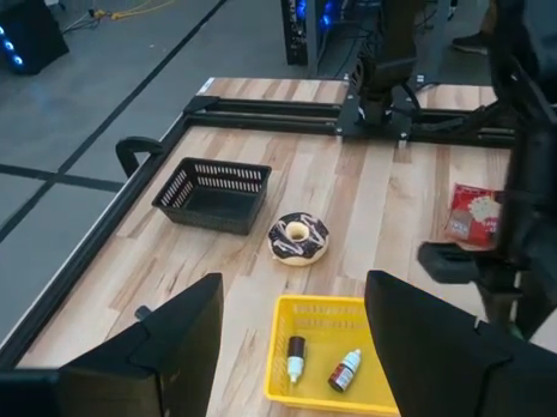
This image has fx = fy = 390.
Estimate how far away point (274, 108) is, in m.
0.776
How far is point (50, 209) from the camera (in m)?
2.103
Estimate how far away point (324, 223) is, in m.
0.574
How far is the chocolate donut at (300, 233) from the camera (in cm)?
52.2
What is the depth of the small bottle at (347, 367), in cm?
43.2
